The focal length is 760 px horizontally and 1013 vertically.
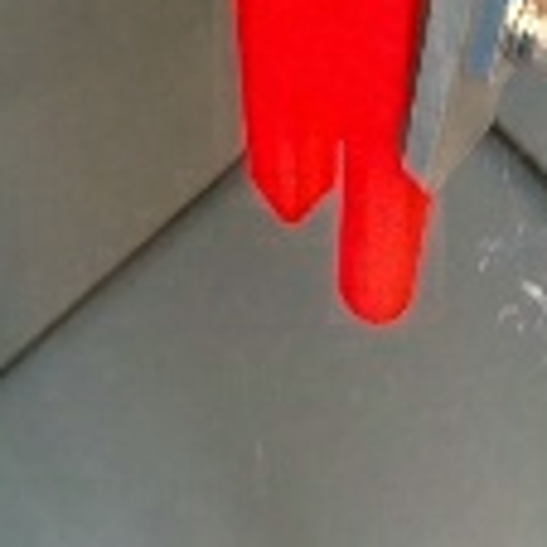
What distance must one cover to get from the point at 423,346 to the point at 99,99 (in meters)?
0.16

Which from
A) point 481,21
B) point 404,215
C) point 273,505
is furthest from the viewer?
point 273,505

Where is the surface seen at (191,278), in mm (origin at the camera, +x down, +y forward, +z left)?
(1, 345, 37)

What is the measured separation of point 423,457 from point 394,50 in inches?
8.41

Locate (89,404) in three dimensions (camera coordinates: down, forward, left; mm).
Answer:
(40, 320, 76)

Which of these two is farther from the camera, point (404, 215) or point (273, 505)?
point (273, 505)

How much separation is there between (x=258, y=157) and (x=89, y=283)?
164 millimetres

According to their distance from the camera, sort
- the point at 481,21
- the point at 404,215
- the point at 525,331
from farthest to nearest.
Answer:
the point at 525,331, the point at 404,215, the point at 481,21

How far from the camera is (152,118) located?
1.106 feet

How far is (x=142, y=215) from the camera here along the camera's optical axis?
0.34 metres

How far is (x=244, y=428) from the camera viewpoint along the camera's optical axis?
31.9cm

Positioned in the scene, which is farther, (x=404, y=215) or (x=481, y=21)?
(x=404, y=215)

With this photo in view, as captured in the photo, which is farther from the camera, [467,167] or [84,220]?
[467,167]

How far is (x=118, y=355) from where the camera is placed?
1.080ft

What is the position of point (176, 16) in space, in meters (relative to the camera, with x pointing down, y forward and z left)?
(-0.087, 0.337, 0.044)

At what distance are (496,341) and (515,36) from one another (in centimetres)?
24.8

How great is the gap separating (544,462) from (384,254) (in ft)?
0.60

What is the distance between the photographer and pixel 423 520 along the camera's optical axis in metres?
0.31

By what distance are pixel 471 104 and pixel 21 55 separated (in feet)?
0.76

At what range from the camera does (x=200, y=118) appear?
13.79 inches

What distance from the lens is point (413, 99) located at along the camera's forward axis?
131 millimetres

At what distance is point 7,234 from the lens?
309 mm

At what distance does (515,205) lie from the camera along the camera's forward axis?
0.37 m
